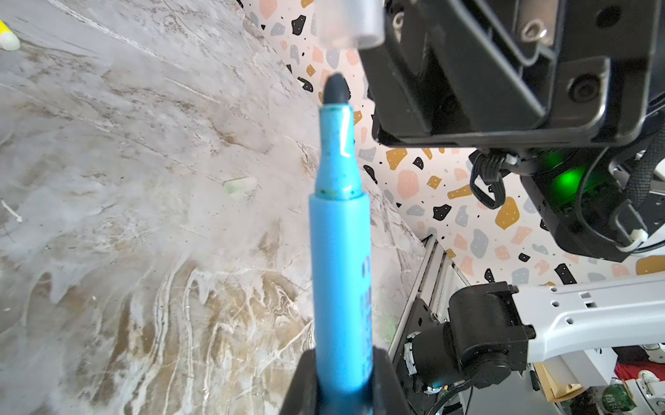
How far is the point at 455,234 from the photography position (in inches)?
25.54

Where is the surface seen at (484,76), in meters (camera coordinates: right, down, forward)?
(0.043, -0.035, 0.081)

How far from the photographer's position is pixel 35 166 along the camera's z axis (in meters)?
0.241

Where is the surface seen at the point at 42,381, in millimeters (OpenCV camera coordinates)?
(-168, 94, 187)

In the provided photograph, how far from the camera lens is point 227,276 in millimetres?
295

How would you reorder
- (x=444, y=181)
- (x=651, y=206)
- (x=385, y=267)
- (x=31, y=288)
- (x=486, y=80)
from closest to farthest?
(x=486, y=80), (x=651, y=206), (x=31, y=288), (x=385, y=267), (x=444, y=181)

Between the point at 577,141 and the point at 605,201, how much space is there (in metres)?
0.116

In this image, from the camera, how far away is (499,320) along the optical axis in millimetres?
311

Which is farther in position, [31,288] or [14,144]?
[14,144]

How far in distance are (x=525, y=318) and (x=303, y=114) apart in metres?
0.455

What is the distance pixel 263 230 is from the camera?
1.155 feet

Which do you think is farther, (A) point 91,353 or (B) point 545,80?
(A) point 91,353

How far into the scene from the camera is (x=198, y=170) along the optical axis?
33.9cm

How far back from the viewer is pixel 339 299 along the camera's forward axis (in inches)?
2.55

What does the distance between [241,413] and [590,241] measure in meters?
0.275

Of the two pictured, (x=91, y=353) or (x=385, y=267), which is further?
(x=385, y=267)

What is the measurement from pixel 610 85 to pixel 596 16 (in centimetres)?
2.1

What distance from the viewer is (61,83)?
290 mm

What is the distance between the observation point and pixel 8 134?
24.1cm

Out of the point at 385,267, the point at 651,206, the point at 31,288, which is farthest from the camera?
the point at 385,267

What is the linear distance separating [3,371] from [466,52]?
0.270 metres

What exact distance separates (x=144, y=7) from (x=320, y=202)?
1.679 feet

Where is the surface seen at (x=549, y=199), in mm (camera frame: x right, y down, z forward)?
(141, -5, 185)
